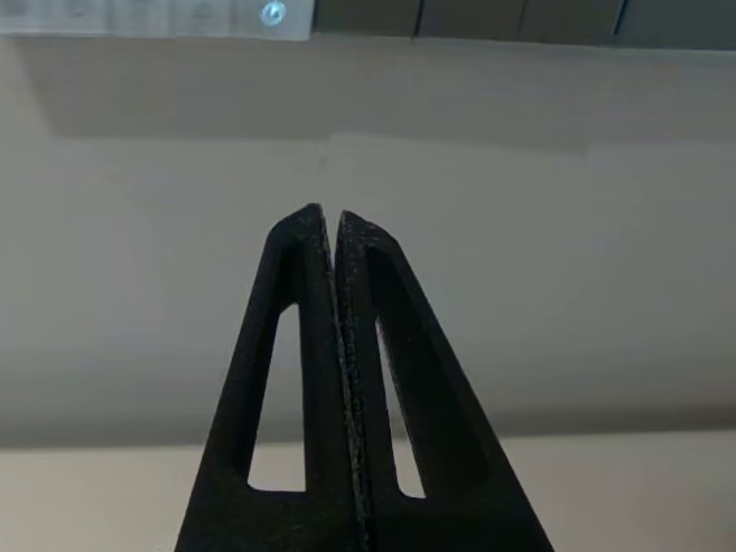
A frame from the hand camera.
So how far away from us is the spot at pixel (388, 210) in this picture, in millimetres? 291 millimetres
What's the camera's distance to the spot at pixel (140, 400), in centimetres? 34 centimetres
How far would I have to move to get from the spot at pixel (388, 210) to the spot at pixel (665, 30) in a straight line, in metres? 0.10 metres
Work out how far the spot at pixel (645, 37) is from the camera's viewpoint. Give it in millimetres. 242 millimetres
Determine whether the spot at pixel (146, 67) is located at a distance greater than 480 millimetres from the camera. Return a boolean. False
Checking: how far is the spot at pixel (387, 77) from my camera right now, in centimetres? 25 centimetres
